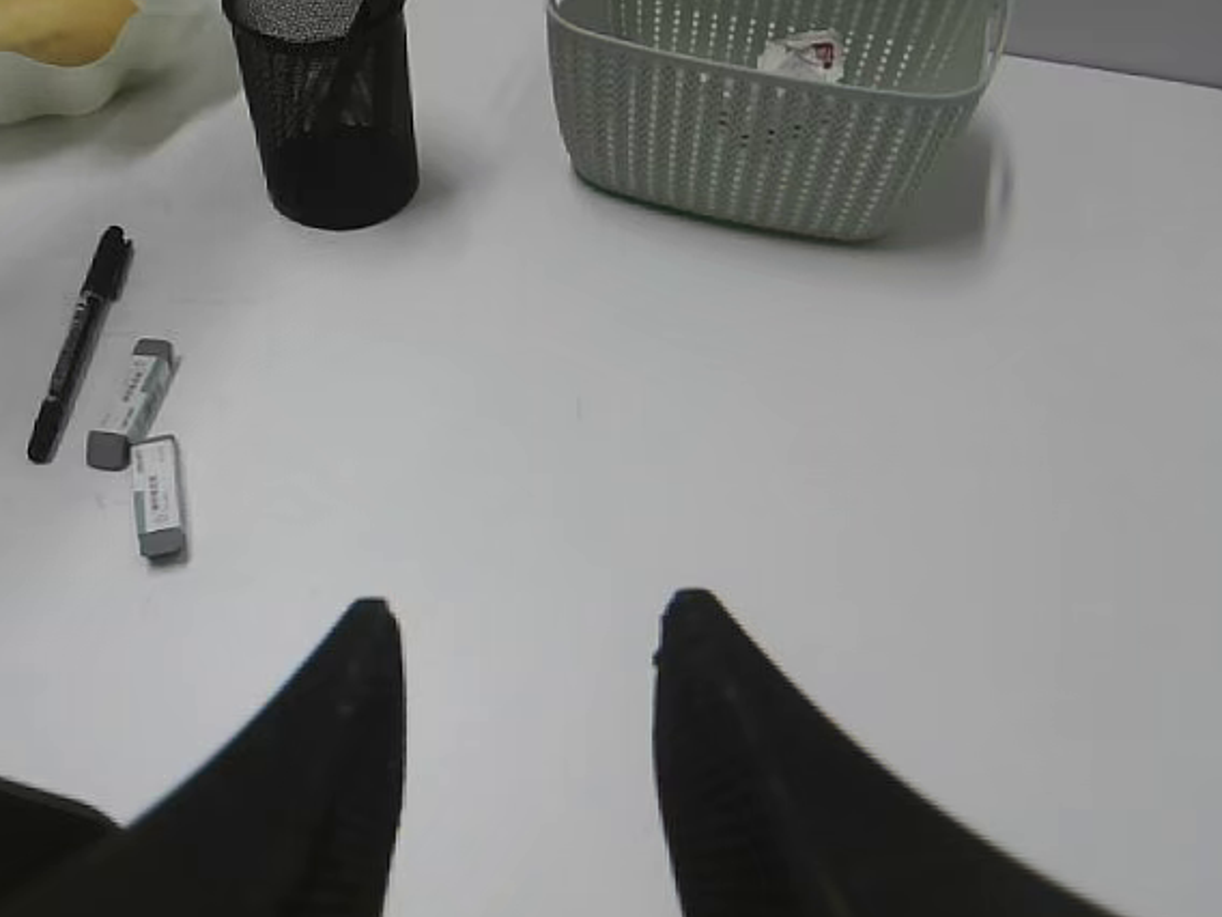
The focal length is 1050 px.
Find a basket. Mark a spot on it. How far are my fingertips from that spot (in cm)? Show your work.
Where the fingertips would meet: at (536, 682), depth ≈ 12.1 cm
Basket: at (758, 134), depth ≈ 46.6 cm
Ahead = object depth - fingertip depth = 46.6 - 12.1 = 34.5 cm
Right of the fingertips ≈ 9.4 cm
Down from the fingertips ≈ -16.9 cm
Total distance = √(ahead² + right² + down²) = √(34.5² + 9.4² + (-16.9)²) = 39.6 cm
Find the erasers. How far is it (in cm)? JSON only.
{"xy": [162, 498], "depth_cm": 39.6}
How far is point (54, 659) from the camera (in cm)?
36.6
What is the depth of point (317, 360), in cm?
45.5
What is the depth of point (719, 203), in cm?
50.6
